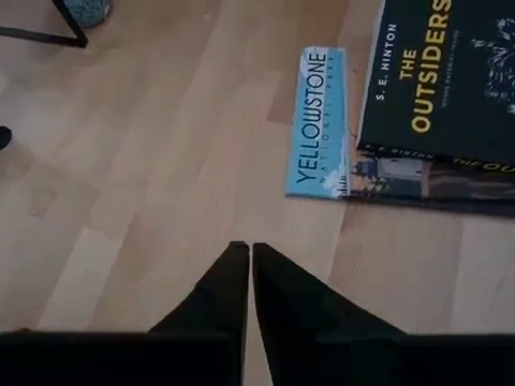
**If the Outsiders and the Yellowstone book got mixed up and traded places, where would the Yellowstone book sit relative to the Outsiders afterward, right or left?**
Right.

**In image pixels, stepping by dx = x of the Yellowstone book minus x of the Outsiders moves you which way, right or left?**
Left.

